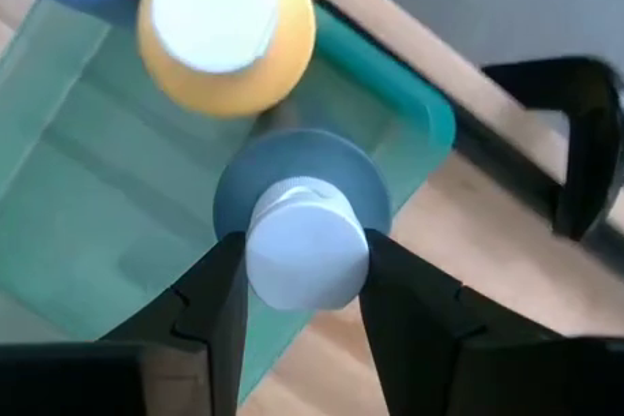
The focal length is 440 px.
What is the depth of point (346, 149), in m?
0.113
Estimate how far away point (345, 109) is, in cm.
25.4
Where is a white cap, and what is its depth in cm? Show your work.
Position in the image: (305, 233)
Edge pixels: (247, 243), (367, 243)
Size in the image = 367 - 247 = 120 px
Physical size ~ 2.5 cm
Distance = focal length * physical size / size in the image = 440 * 2.5 / 120 = 9.2 cm
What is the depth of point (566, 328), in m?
0.273
